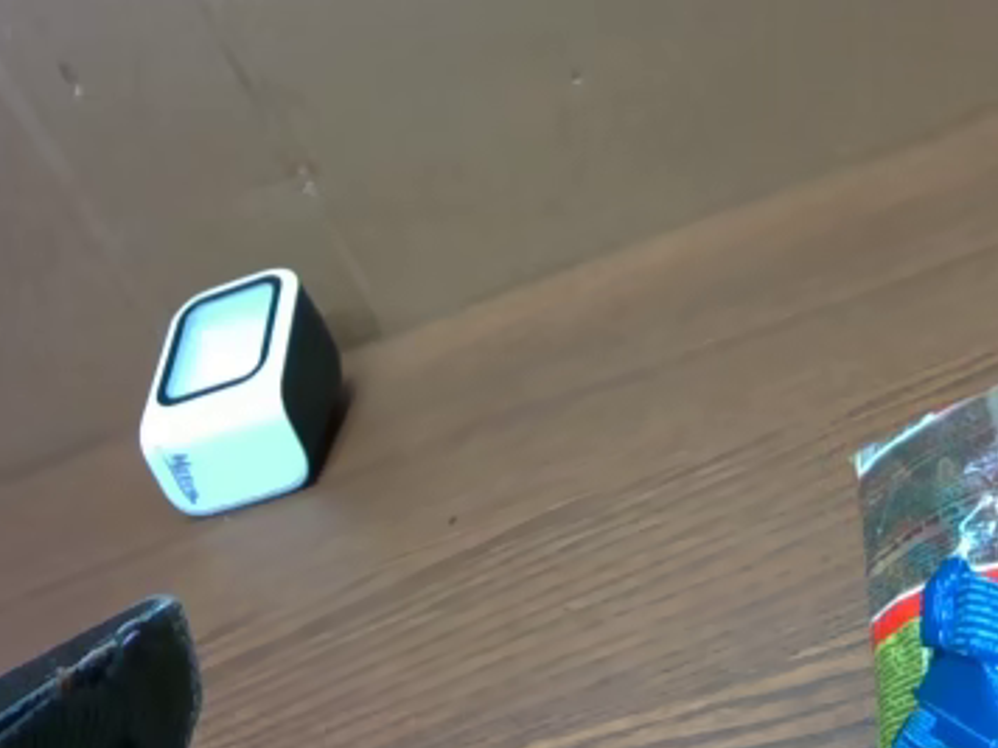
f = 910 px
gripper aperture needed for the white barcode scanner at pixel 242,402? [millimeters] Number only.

114

